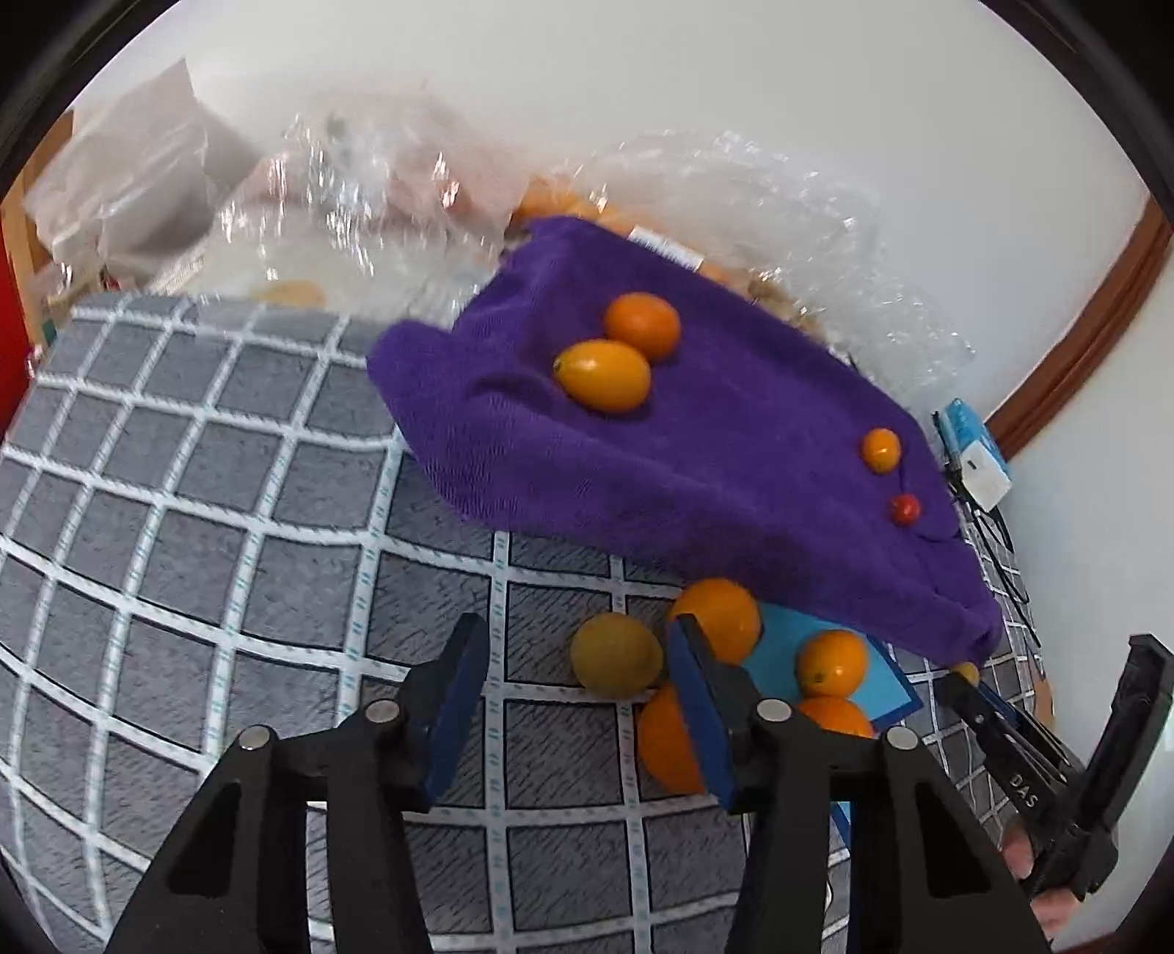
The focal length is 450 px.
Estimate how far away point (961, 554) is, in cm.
23.7
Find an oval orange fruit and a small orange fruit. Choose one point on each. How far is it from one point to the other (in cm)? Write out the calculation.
Oval orange fruit: pixel (605, 376), depth ≈ 18.0 cm
Small orange fruit: pixel (727, 614), depth ≈ 13.5 cm
Offset in the image plane ≈ 9.5 cm
Depth offset = 18.0 - 13.5 = 4.5 cm
Straight-line distance = √(offset in the image plane² + depth offset²) = √(9.5² + 4.5²) = 10.5 cm
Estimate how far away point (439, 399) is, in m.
0.120
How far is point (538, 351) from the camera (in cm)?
17.0
